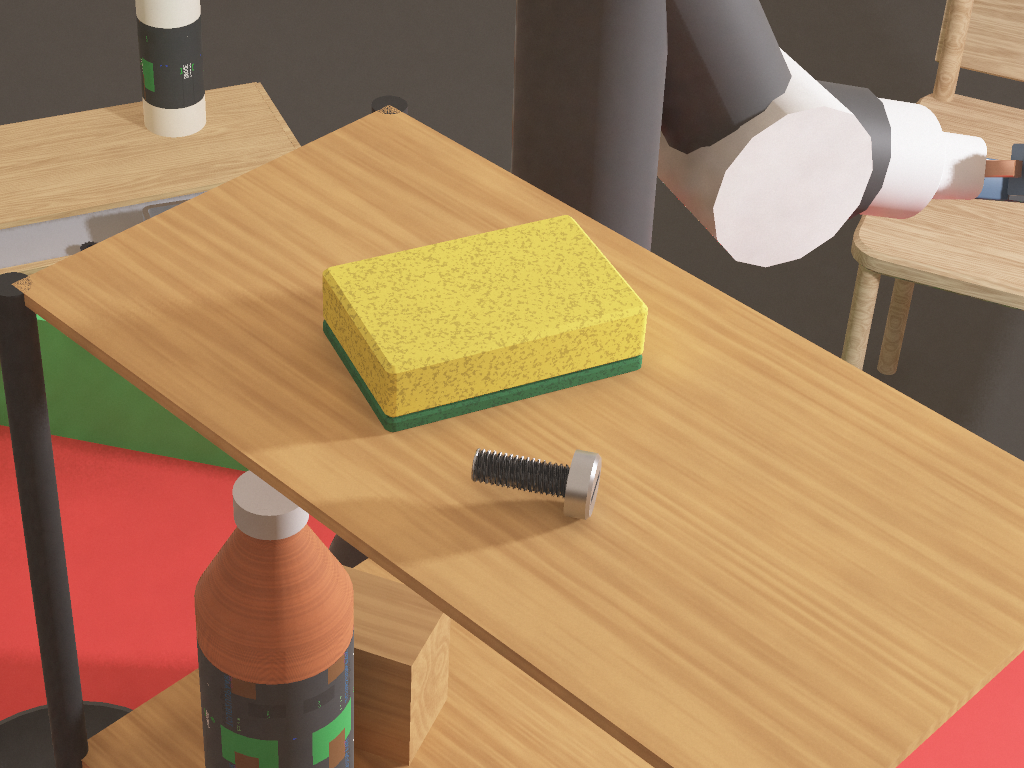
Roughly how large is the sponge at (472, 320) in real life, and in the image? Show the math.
True span ≈ 10.9 cm
Opposite edges: (338, 355), (626, 282)
Span in the image = √((626 - 338)² + (355 - 282)²) = 297 px
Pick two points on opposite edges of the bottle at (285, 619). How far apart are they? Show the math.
True span ≈ 6.4 cm
Opposite edges: (195, 619), (353, 619)
Span in the image = 353 - 195 = 158 px
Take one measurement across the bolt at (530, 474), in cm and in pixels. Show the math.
True span ≈ 4.4 cm
Opposite edges: (472, 464), (597, 487)
Span in the image = √((597 - 472)² + (487 - 464)²) = 127 px
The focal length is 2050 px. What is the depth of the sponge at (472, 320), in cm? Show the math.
Distance from the camera = focal length × true span / span in the image = 2050 × 10.9 / 297 = 75.2 cm
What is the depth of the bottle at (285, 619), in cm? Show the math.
Distance from the camera = focal length × true span / span in the image = 2050 × 6.4 / 158 = 83.0 cm
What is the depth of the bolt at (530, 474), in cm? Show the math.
Distance from the camera = focal length × true span / span in the image = 2050 × 4.4 / 127 = 71.0 cm
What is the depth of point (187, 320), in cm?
76.8
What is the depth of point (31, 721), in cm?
126.2
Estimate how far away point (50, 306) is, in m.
0.77
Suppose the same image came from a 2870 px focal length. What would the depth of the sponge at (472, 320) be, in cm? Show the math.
Distance from the camera = focal length × true span / span in the image = 2870 × 10.9 / 297 = 105.3 cm
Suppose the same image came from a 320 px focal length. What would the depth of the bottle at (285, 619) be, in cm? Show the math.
Distance from the camera = focal length × true span / span in the image = 320 × 6.4 / 158 = 13.0 cm
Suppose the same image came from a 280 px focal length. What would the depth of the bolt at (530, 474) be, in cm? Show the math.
Distance from the camera = focal length × true span / span in the image = 280 × 4.4 / 127 = 9.7 cm
